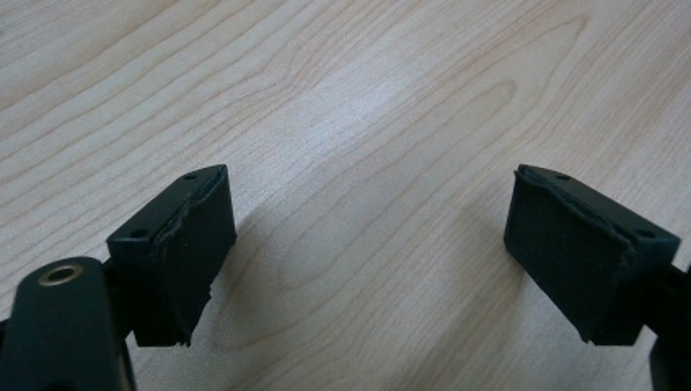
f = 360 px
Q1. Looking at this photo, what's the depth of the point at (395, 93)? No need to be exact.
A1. 12 centimetres.

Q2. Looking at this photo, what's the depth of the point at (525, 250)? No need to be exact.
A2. 9 centimetres.

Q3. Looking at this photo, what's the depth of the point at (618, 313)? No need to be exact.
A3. 6 centimetres.

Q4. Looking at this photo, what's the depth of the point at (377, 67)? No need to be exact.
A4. 13 centimetres.

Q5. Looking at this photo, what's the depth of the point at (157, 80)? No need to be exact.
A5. 13 centimetres.

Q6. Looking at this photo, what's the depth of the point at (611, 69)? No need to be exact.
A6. 13 centimetres.

